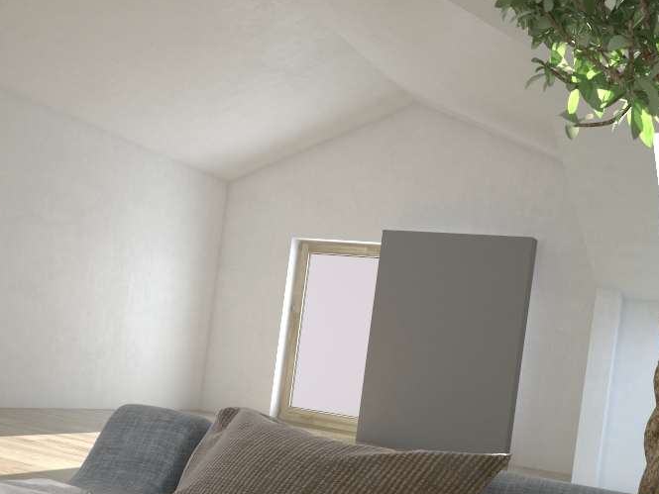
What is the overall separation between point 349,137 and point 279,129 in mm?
863

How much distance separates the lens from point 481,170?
9.33 meters

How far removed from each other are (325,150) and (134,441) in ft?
28.8

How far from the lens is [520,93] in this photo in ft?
22.0

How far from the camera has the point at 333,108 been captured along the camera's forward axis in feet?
31.2

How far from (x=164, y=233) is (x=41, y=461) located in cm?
492

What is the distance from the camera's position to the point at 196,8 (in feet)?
24.0

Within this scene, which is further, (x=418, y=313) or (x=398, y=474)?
(x=418, y=313)

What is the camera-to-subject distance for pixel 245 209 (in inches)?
419

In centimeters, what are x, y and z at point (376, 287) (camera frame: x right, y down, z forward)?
(49, 43, 931)

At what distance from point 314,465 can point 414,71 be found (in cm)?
711

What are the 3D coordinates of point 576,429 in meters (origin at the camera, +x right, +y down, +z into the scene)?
(2.40, 1.76, 8.39)

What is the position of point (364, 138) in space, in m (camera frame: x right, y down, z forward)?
(0.39, -1.19, 10.04)

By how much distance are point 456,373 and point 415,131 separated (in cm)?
273

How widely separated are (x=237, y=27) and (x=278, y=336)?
12.3 feet

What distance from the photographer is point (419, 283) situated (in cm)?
908

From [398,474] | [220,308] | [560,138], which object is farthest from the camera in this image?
[220,308]

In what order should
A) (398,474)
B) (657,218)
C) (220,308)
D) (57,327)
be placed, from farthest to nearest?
(220,308)
(57,327)
(657,218)
(398,474)

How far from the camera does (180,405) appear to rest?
1013cm

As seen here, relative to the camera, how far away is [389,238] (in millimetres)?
9330

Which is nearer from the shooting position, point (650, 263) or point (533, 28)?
point (533, 28)

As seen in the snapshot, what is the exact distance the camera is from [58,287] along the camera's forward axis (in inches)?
331

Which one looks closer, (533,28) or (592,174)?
(533,28)
